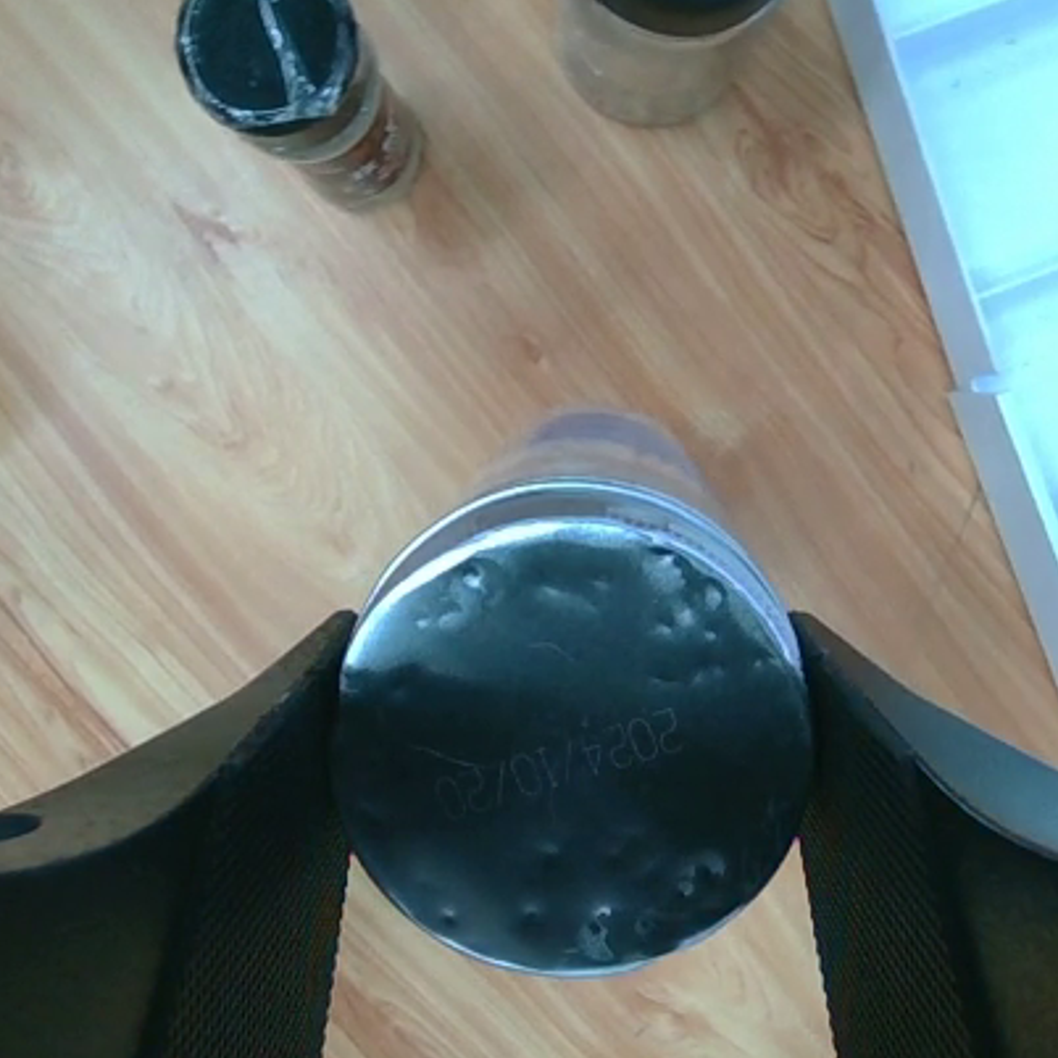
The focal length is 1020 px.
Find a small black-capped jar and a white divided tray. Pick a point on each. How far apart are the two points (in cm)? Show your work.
Small black-capped jar: pixel (298, 80), depth ≈ 22.4 cm
White divided tray: pixel (996, 485), depth ≈ 33.1 cm
Difference in the image plane ≈ 21.6 cm
Depth difference = 33.1 - 22.4 = 10.7 cm
Distance = √(difference in the image plane² + depth difference²) = √(21.6² + 10.7²) = 24.1 cm
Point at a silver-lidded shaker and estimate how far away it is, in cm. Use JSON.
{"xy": [577, 769], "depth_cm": 11.2}
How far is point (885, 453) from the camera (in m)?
0.345
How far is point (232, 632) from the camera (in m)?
0.344
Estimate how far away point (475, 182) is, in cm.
33.1
